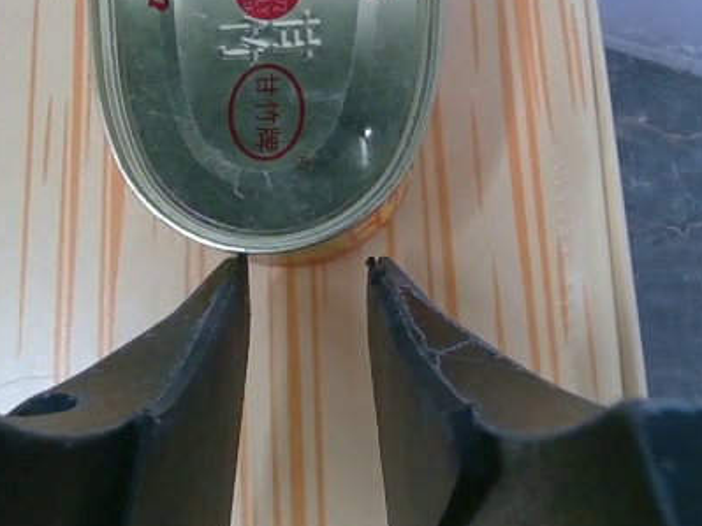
closer one? the surface at (x=180, y=248) / the oval gold tin seen at (x=264, y=9) the oval gold tin seen at (x=264, y=9)
i need the depth for the surface at (x=433, y=460) roughly 0.069 metres
Is the camera more than 0.2 metres away from the surface at (x=222, y=58)? no
How much larger is the depth of the surface at (x=65, y=90) than that of the surface at (x=185, y=122)? roughly 0.047 metres
Relative to the surface at (x=122, y=111), how far back does the surface at (x=451, y=312) sit? roughly 0.039 metres
